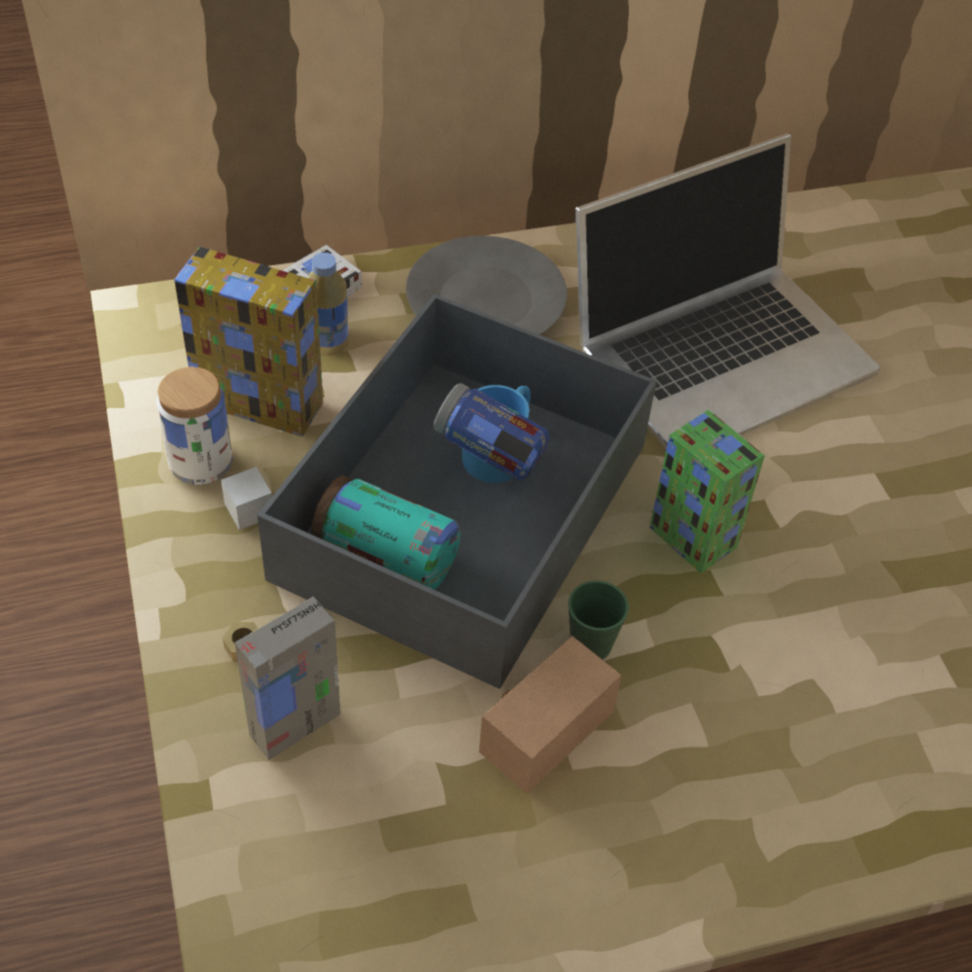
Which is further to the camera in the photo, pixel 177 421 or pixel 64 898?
pixel 64 898

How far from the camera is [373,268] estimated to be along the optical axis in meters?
1.983

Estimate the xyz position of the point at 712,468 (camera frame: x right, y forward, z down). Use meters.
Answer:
(0.245, 1.557, -0.018)

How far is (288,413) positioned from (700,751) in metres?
0.640

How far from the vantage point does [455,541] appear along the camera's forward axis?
1.627 metres

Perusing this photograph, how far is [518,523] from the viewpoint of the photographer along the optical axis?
170.8 cm

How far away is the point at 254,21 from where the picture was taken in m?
1.804

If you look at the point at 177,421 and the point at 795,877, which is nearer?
the point at 795,877

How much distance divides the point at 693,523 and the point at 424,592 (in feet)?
1.105

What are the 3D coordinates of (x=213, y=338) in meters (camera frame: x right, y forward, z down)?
(-0.322, 1.701, -0.174)

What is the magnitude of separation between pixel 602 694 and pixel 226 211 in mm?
938

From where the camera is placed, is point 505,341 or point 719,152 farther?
point 719,152

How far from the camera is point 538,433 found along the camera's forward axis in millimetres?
1613

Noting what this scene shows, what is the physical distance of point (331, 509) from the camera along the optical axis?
1.605 m

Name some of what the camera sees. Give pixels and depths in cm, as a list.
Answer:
- jar (194, 425): 163.9 cm

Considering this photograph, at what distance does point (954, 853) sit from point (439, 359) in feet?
2.799

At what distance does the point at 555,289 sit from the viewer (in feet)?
6.399

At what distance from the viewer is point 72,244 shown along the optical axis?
2931 mm
